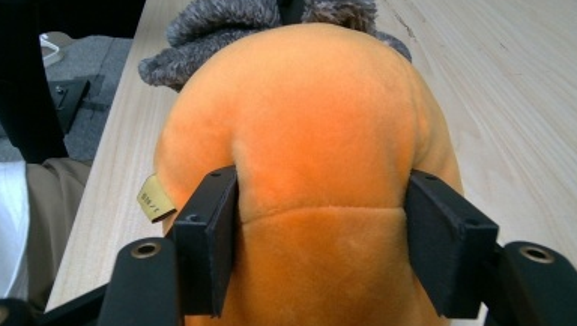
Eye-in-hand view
Q1. distance the small yellow tag at column 155, row 199 and the surface at column 574, row 149
In cm, please.
A1. 27 cm

Q2. What is the depth value of the surface at column 529, row 56? In cm, please.
A2. 30 cm

Q3. Can you tell if the surface at column 453, row 21 is more than 19 cm away from the camera? Return a boolean.
A3. True

